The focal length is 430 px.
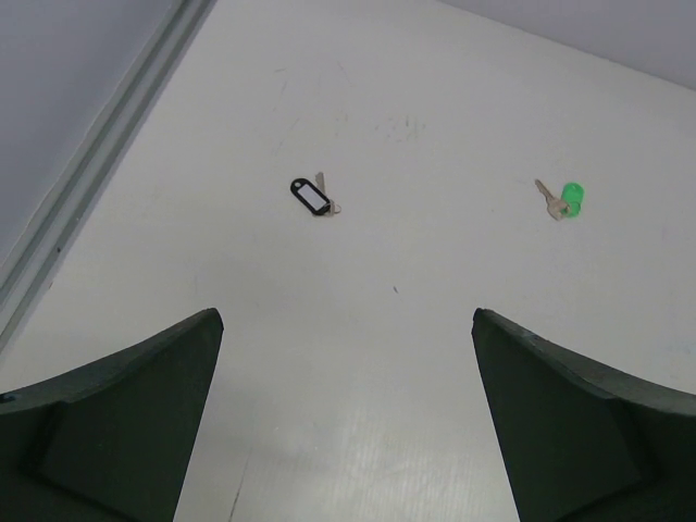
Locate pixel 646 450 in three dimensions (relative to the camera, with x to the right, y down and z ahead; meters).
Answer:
(0.044, 0.027, 0.062)

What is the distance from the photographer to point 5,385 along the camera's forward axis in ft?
1.077

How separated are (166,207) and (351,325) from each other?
0.680 ft

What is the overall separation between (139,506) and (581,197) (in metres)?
0.517

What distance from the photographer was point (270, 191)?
42.6cm

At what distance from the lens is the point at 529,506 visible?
4.09 inches

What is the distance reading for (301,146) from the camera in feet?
1.481

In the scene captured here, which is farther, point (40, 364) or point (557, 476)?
point (40, 364)

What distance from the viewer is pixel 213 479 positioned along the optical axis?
328 millimetres

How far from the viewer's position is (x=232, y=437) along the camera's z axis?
0.341 metres

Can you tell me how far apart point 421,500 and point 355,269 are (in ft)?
0.678

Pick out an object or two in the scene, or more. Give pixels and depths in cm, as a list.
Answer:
- black tag [312, 198]: 42.6 cm
- green-headed key [567, 199]: 48.1 cm

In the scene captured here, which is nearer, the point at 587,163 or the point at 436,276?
the point at 436,276

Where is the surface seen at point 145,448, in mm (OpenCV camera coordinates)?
(-46, 41, 96)

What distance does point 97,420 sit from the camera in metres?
0.078

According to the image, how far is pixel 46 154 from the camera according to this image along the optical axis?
1.337ft

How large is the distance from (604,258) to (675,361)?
0.408 ft

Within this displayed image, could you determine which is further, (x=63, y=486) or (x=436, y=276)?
(x=436, y=276)
